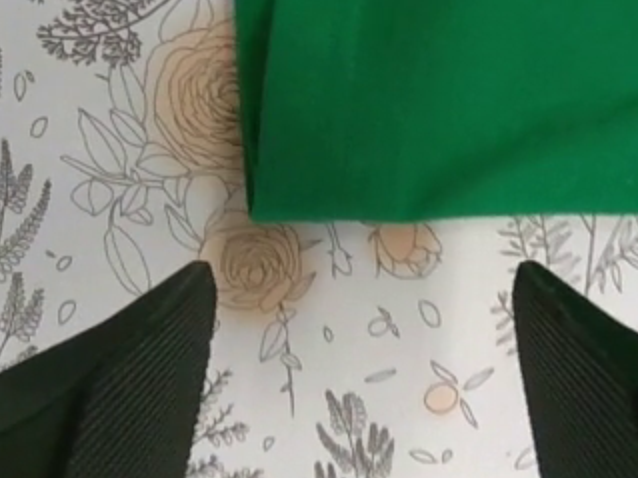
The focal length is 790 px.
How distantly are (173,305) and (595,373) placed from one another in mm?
61

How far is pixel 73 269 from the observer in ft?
0.657

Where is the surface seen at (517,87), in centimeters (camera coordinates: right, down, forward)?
(4.8, -3.7, 18.4)

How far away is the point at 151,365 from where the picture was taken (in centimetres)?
10.7

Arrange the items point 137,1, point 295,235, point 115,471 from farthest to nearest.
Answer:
point 295,235
point 137,1
point 115,471

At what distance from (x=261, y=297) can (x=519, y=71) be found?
0.282 ft

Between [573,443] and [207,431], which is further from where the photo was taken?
[207,431]

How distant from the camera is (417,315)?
20.9 centimetres

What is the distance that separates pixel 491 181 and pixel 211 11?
0.257 feet

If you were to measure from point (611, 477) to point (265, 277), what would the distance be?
126mm

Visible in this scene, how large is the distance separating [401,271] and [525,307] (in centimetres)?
7.1

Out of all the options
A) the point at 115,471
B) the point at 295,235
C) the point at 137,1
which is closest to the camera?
the point at 115,471

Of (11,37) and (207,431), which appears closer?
(11,37)

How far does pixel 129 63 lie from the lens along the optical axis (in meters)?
0.184

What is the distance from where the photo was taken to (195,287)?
0.131m

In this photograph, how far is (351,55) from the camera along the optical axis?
0.590 feet

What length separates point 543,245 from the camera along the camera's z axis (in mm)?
204

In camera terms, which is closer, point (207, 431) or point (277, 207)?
point (277, 207)

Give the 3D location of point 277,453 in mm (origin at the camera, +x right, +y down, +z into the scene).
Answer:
(-11, 58, 221)

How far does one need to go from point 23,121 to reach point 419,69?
9.4 centimetres

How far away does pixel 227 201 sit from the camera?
0.644 ft

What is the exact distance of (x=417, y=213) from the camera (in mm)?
192

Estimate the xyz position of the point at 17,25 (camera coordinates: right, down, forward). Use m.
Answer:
(-0.069, -0.049, 0.180)
